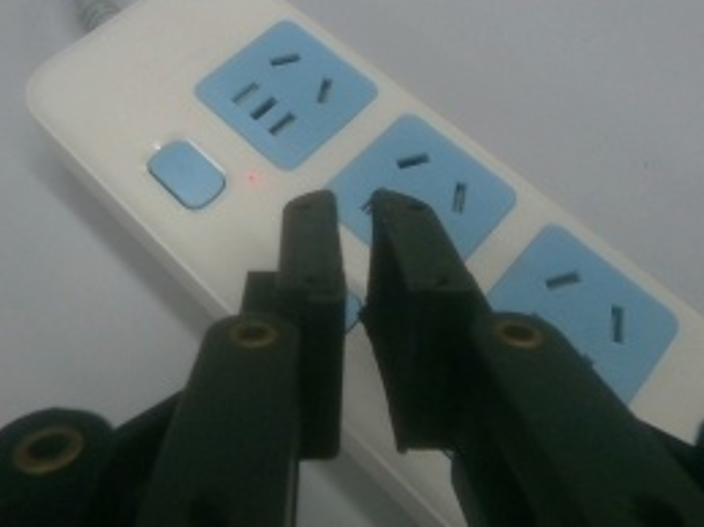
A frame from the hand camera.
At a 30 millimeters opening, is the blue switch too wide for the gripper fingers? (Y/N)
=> N
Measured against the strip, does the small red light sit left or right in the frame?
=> right
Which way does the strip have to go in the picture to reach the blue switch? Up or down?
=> down
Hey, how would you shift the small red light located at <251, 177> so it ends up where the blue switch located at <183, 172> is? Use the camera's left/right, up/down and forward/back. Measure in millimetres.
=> 16 millimeters to the left, 1 millimeter up, 0 millimeters forward
